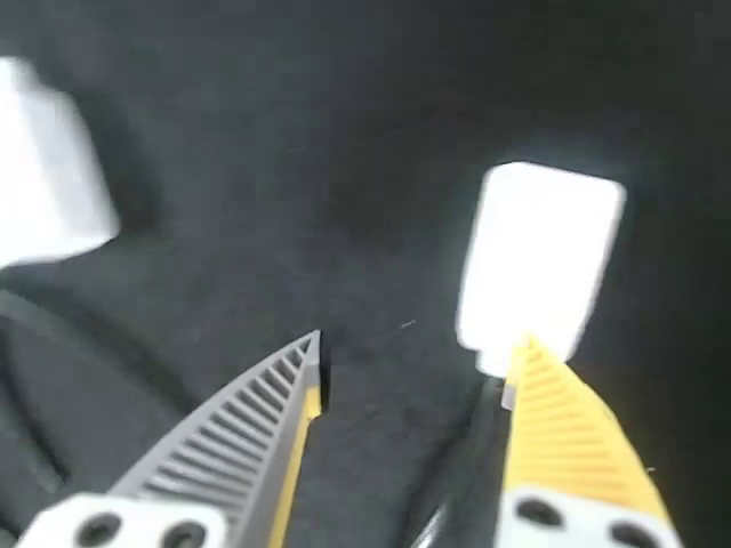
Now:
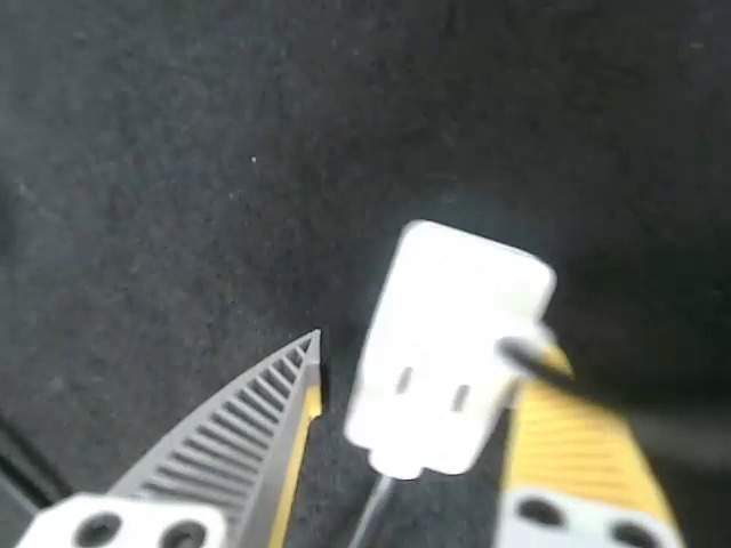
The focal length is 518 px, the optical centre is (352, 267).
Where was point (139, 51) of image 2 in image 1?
[243, 70]
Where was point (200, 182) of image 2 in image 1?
[294, 168]
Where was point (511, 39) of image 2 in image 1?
[540, 29]
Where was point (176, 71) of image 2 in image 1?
[272, 82]
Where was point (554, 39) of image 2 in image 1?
[576, 25]
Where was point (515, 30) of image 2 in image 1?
[543, 21]
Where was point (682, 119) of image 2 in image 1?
[690, 80]
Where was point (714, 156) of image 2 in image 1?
[721, 108]
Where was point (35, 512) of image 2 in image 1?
hidden
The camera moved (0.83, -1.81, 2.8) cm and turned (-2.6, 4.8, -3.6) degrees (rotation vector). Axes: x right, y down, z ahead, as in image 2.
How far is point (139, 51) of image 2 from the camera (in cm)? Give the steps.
Match in image 1: (243, 70)
Lens distortion: small
Without the rotation = (243, 70) rotated by (2.6, -4.8, 3.6) degrees = (208, 30)
Parallax in x = 208 - 139 = 69 px
Pixels from centre = 208 - 352 = -144 px
Depth = (focal length * move right - pixels from centre * move ahead) / parallax = (518 * 0.83 - (-144) * 2.8) / 69 = (429.94 - (-403.2)) / 69 = 833.14 / 69 = 12.1 cm
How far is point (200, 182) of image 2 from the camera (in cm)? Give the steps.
Match in image 1: (294, 168)
Lens distortion: small
Without the rotation = (294, 168) rotated by (2.6, -4.8, 3.6) degrees = (256, 137)
Parallax in x = 256 - 200 = 56 px
Pixels from centre = 256 - 352 = -96 px
Depth = (focal length * move right - pixels from centre * move ahead) / parallax = (518 * 0.83 - (-96) * 2.8) / 56 = (429.94 - (-268.8)) / 56 = 698.74 / 56 = 12.5 cm
